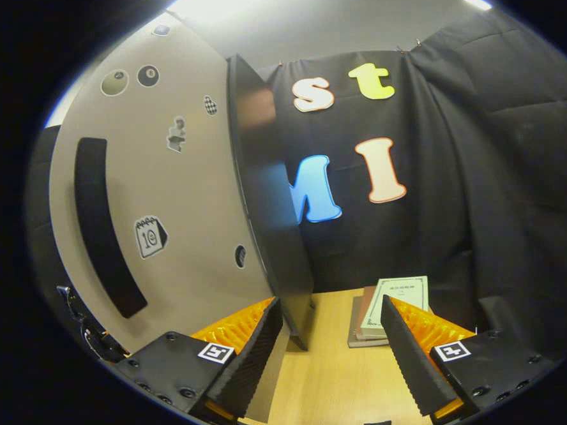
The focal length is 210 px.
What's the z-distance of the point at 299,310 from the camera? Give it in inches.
approximately 19.3 inches

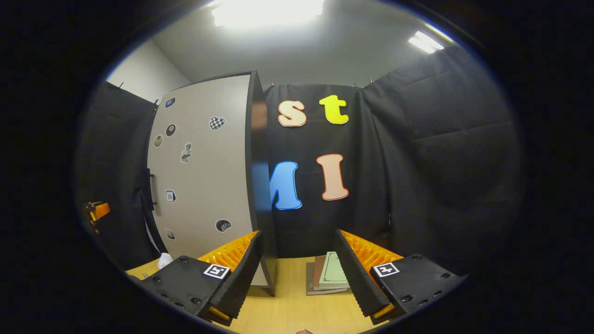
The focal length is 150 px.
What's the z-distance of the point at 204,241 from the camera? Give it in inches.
approximately 13.2 inches

